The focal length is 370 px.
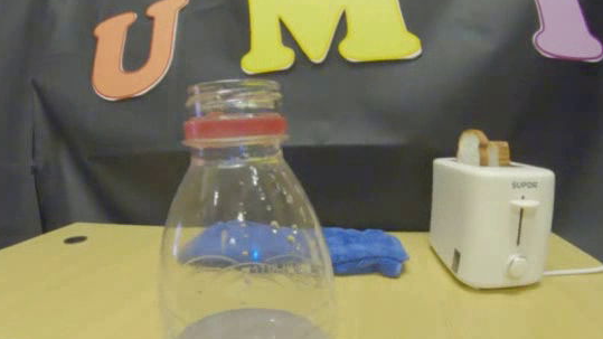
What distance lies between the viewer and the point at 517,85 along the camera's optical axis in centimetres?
57.8

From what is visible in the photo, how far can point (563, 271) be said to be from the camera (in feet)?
1.417

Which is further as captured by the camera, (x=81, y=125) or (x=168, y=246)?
(x=81, y=125)

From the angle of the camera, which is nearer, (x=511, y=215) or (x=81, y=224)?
(x=511, y=215)

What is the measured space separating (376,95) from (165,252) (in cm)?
63.5

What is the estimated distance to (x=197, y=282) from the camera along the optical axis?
3.73 inches

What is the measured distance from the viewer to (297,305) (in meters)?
0.099

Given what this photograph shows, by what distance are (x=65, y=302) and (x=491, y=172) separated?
0.586 metres

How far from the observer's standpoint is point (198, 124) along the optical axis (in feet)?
0.339

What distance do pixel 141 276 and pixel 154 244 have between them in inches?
7.43

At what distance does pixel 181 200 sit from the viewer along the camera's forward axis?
104 mm

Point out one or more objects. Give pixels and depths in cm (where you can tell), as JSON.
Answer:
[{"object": "water bottle", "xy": [248, 301]}, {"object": "blue cloth", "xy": [364, 248], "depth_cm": 54.2}, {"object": "white toaster", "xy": [492, 223], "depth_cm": 39.4}]

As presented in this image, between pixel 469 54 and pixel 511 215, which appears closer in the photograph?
pixel 511 215

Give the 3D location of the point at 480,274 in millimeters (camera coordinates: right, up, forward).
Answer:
(238, -144, 411)

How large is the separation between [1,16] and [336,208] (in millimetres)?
1468

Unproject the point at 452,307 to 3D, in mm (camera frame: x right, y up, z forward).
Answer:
(190, -181, 383)

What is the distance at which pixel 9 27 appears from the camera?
3.123 ft

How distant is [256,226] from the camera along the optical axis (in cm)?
9.8
